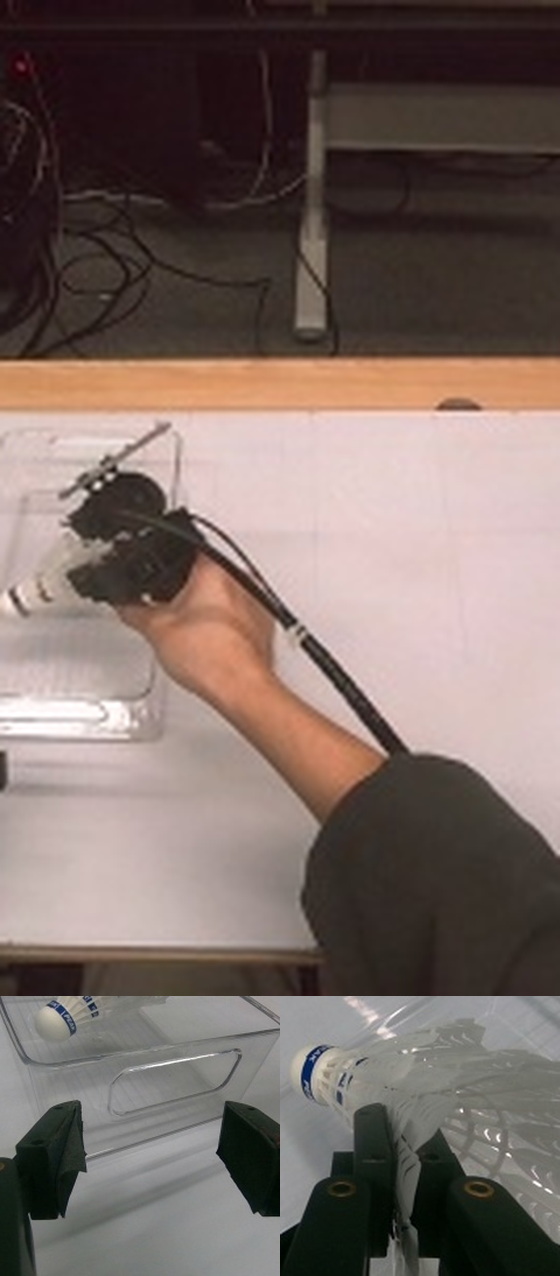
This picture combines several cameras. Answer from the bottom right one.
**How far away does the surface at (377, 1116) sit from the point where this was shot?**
10.0cm.

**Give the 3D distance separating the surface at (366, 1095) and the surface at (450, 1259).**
6.1cm.

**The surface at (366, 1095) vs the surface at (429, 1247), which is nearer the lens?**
The surface at (429, 1247).

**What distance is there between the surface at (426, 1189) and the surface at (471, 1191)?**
1.1cm.

